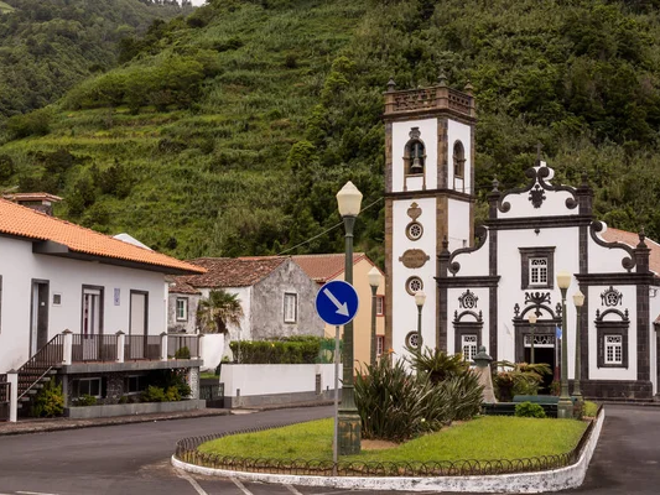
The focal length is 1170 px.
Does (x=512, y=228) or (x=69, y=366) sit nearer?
(x=69, y=366)

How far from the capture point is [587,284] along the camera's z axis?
50959 mm

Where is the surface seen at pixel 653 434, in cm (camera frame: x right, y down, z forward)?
(804, 467, 2908)

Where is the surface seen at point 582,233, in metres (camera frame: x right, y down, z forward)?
(11.03, -0.62, 51.08)

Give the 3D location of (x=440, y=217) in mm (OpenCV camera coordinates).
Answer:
(5043, -1388, 53544)

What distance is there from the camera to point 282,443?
1986 centimetres

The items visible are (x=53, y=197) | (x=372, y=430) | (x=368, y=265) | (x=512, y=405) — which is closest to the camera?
(x=372, y=430)

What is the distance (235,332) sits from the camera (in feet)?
160

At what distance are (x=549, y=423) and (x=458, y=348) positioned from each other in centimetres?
2729

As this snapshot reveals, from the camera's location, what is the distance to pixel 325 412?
3728 centimetres

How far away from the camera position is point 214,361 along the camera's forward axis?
3895 cm

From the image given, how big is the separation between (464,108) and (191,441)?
3788cm

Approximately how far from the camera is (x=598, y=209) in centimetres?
7912

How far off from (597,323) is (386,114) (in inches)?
551

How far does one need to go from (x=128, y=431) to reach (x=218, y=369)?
49.6ft

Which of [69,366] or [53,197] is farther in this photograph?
[53,197]

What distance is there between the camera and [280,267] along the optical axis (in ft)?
165

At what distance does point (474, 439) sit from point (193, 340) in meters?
19.3

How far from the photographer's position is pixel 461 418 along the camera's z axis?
25333 mm

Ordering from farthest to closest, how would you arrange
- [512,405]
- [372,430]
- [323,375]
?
[323,375], [512,405], [372,430]

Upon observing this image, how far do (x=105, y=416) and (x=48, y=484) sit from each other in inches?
634

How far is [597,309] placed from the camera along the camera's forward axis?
1999 inches

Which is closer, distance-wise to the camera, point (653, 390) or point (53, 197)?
point (53, 197)
